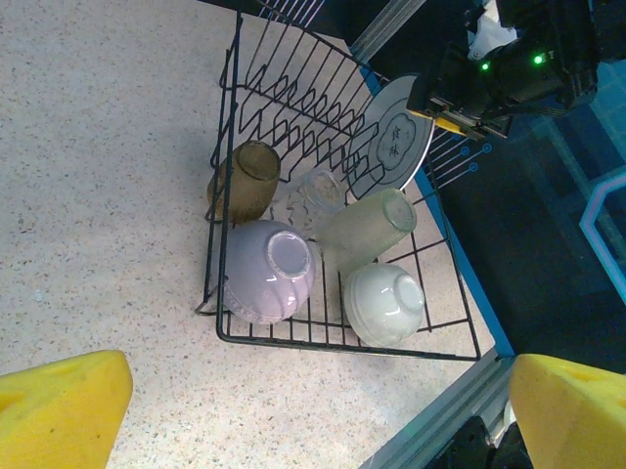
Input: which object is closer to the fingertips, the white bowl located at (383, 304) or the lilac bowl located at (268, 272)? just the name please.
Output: lilac bowl
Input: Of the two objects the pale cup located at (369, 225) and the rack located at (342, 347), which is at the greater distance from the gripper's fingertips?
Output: pale cup
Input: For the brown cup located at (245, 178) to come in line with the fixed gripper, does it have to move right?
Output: Yes.
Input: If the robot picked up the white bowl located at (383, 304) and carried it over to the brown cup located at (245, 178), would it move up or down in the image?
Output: up
